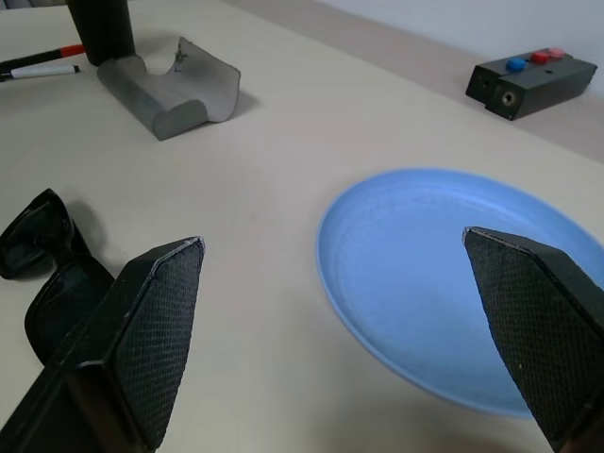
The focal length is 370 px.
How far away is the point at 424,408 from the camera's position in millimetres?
182

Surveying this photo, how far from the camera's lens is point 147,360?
0.066 m

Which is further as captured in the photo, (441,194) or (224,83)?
(224,83)

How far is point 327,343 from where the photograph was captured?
0.208 metres

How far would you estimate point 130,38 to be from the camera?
18.81 inches

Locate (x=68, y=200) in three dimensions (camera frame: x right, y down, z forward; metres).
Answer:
(-0.178, -0.020, 0.286)

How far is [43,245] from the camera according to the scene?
0.231 metres

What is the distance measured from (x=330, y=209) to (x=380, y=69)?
1.214 feet

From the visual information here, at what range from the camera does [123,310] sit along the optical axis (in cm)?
6.3

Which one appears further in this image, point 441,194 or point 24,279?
point 441,194

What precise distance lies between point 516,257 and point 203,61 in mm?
437

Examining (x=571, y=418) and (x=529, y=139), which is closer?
(x=571, y=418)

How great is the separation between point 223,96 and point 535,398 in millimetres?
411

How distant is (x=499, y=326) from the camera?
8.5cm

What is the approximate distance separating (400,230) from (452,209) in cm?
5.3

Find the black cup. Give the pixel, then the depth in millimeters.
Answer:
(103,27), 444 millimeters

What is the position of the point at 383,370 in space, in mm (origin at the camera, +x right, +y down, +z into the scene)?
(45, 77, 197)

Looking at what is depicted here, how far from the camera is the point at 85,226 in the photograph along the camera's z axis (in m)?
0.269
